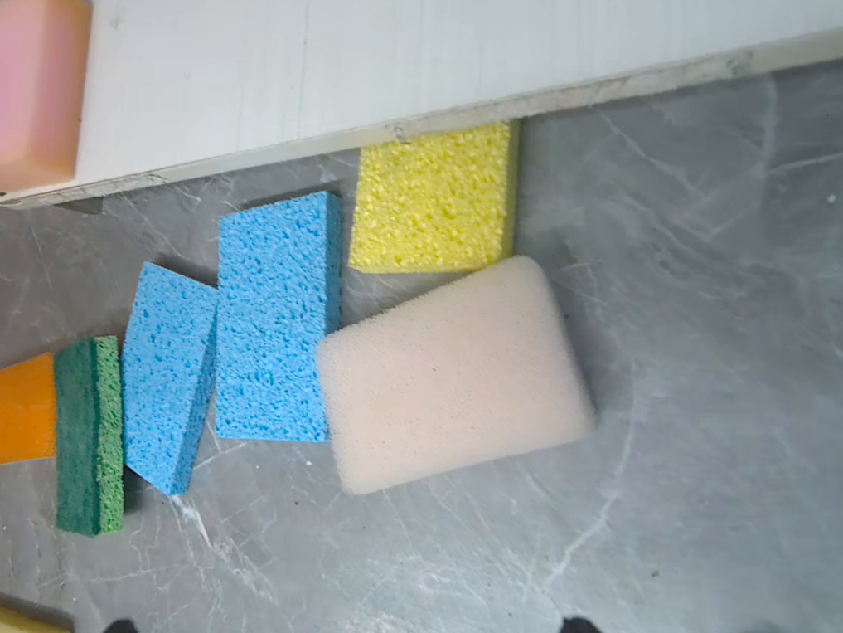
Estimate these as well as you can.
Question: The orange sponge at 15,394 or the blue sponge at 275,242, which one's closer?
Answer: the blue sponge

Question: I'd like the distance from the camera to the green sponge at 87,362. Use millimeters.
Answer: 356 mm

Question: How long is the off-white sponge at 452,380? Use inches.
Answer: 4.3 in

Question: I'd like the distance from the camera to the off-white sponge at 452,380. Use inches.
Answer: 9.2 in

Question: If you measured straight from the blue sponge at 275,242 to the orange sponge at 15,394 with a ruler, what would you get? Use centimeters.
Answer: 26.0 cm

